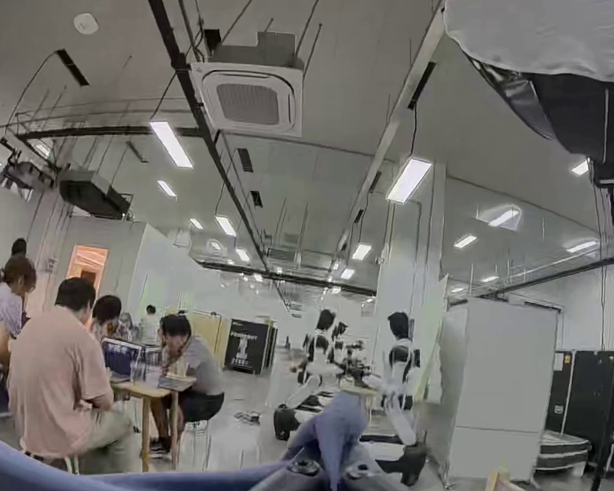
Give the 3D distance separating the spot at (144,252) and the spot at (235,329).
2.81m
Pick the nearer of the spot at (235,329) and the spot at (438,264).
The spot at (438,264)
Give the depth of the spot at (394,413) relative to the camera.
2.48m
